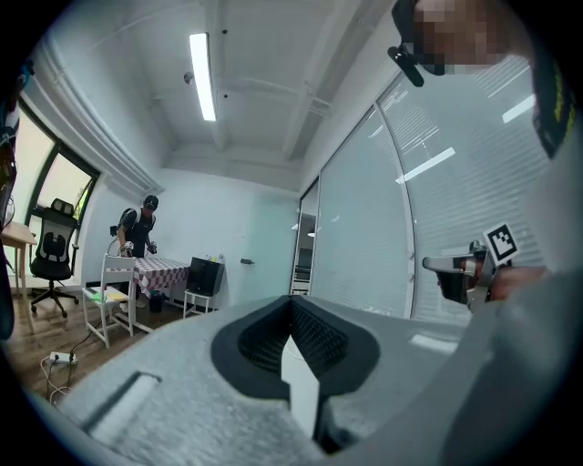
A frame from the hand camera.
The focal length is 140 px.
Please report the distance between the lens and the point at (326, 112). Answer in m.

Maybe 1.75 m.

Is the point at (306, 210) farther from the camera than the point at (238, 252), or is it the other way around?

That would be the point at (306, 210).

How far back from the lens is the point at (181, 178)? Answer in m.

That's 2.26 m.

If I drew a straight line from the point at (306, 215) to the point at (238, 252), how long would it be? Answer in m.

About 1.46 m.

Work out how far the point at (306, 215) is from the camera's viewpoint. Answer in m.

I'd estimate 2.70 m.

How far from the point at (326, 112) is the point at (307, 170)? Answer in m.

Somewhere around 1.09 m.

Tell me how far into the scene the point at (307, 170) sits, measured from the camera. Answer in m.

Its depth is about 2.53 m.

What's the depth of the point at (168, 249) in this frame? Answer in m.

Depth: 1.95 m.

